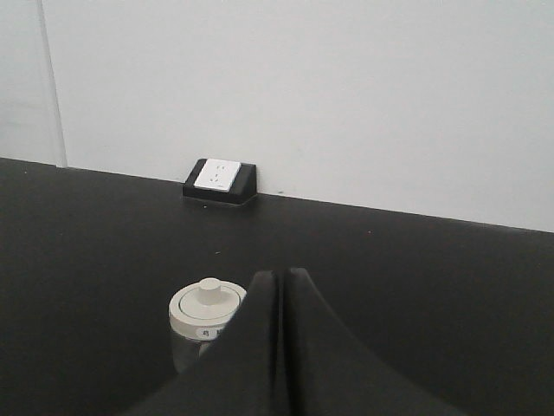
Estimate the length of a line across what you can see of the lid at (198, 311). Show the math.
True size ≈ 6.2 cm
Edges: (183, 335), (219, 280)
Apparent size = √((219 − 183)² + (335 − 280)²) = 66 px
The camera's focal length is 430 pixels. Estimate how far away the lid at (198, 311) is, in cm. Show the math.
Distance = focal length × true size ÷ apparent size = 430 × 6.2 ÷ 66 = 40.4 cm
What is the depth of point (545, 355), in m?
0.494
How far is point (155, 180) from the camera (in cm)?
109.1
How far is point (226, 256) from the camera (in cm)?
70.6
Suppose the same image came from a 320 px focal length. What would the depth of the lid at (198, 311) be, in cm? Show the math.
Distance = focal length × true size ÷ apparent size = 320 × 6.2 ÷ 66 = 30.1 cm
